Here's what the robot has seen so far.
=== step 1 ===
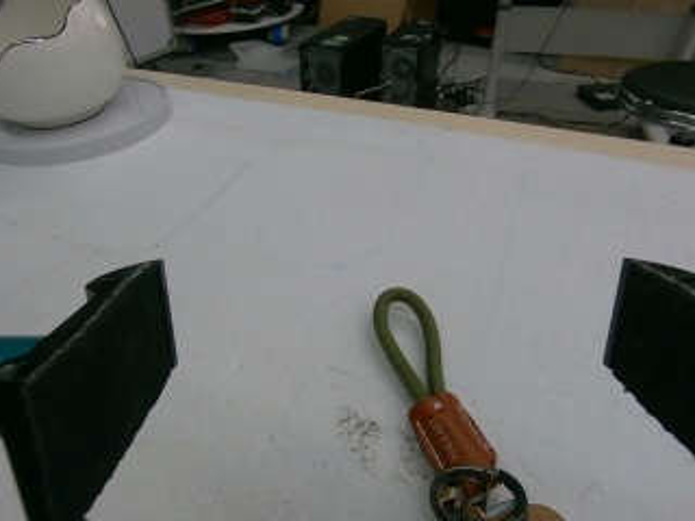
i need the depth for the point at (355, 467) Somewhere near 18.8 cm.
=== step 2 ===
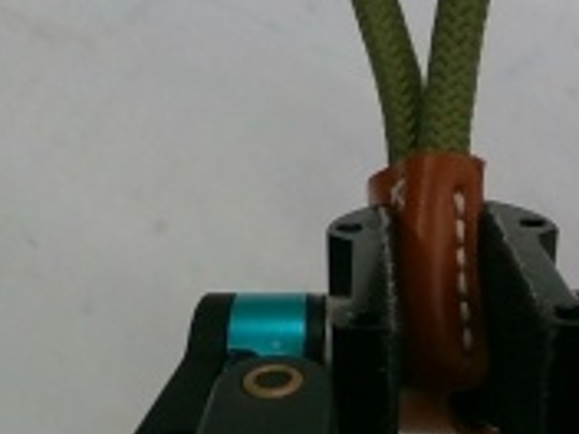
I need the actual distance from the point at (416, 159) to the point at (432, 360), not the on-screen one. Around 2.8 cm.
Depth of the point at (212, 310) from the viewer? The depth is 9.1 cm.
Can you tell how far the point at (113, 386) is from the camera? Around 21.7 cm.
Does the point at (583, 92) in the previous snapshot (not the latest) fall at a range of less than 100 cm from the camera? Nope
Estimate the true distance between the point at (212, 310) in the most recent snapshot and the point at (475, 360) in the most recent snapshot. Approximately 3.5 cm.
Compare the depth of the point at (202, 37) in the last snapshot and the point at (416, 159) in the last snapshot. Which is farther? That would be the point at (202, 37) in the last snapshot.
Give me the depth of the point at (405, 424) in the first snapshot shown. It's roughly 20.3 cm from the lens.
